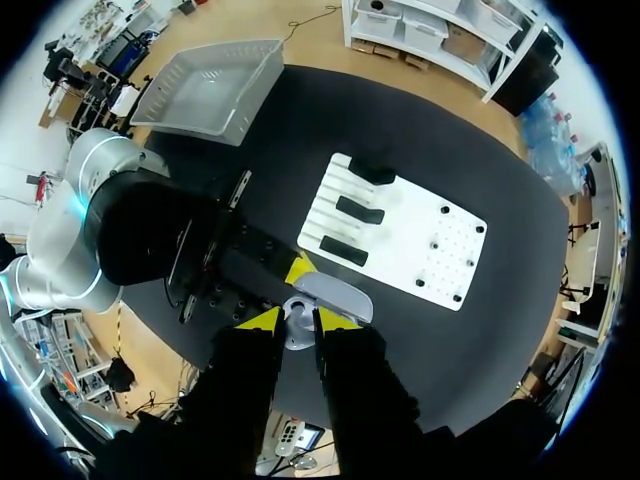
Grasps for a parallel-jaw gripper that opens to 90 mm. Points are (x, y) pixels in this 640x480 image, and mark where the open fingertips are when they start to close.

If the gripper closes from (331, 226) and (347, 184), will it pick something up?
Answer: Yes

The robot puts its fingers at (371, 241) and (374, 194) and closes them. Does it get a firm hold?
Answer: Yes

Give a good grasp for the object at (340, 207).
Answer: [[349, 230], [369, 195]]

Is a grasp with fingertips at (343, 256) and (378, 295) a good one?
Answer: No

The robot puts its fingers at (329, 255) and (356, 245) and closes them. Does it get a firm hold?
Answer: No

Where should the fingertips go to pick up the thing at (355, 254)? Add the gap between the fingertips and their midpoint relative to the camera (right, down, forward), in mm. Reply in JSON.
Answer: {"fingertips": [[337, 264], [348, 236]], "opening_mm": 42, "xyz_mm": [51, 24, 298]}

